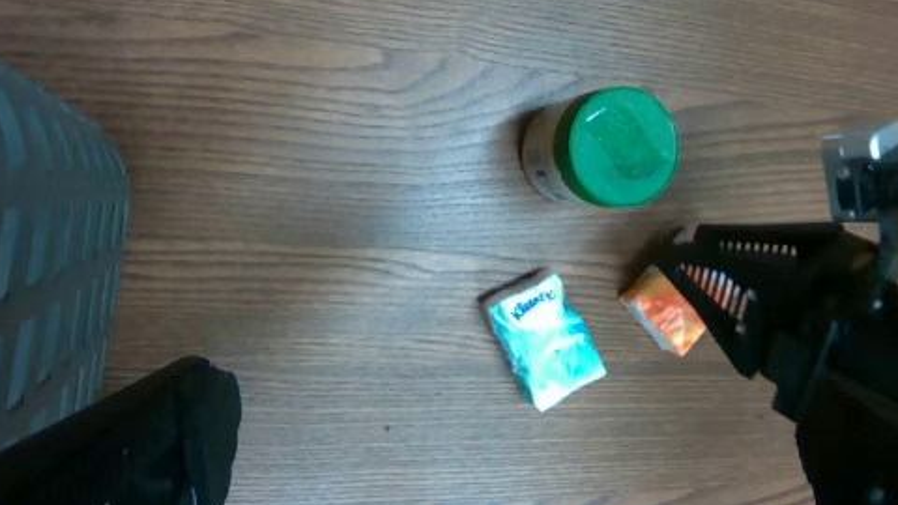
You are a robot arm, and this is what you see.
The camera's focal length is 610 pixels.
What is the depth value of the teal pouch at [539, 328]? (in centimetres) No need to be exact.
37 cm
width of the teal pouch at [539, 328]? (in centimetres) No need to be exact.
5 cm
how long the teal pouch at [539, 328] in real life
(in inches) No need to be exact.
3 in
